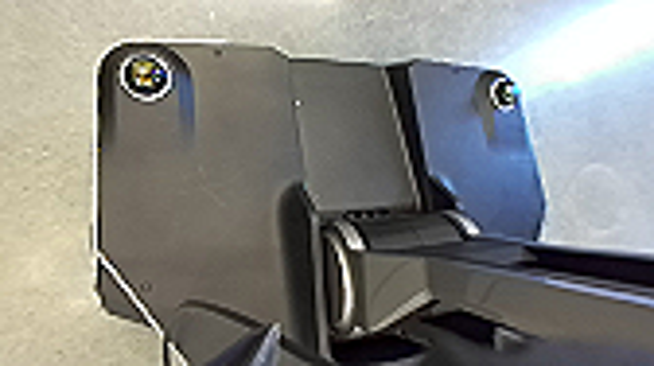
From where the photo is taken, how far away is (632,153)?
1.113 meters

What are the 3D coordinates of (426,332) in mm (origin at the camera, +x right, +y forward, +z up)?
(94, 334, -142)

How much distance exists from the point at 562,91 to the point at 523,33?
0.725 feet

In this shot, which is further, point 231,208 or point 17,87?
point 17,87

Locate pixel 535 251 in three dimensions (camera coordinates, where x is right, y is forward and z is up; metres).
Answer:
(0.176, 0.298, -0.058)

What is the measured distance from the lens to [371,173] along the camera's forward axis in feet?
1.704

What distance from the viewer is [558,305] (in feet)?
0.640

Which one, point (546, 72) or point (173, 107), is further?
point (546, 72)

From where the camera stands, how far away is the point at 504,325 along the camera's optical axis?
227 mm

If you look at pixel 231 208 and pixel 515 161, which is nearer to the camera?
pixel 231 208

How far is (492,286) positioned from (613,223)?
3.872ft

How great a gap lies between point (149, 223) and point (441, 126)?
425 mm

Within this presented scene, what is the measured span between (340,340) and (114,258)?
0.874 ft

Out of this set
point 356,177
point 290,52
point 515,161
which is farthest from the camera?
point 290,52

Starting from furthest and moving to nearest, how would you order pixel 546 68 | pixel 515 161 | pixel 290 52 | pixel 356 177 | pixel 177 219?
1. pixel 546 68
2. pixel 290 52
3. pixel 515 161
4. pixel 356 177
5. pixel 177 219

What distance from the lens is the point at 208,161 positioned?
0.419m

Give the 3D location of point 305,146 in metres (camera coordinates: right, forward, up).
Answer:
(-0.030, 0.496, 0.052)

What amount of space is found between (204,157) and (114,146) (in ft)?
0.309

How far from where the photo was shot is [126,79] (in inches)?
15.64

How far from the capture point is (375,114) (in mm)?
552

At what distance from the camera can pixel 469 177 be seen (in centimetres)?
54.4

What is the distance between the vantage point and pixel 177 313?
373 millimetres

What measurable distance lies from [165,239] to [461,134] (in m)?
0.446
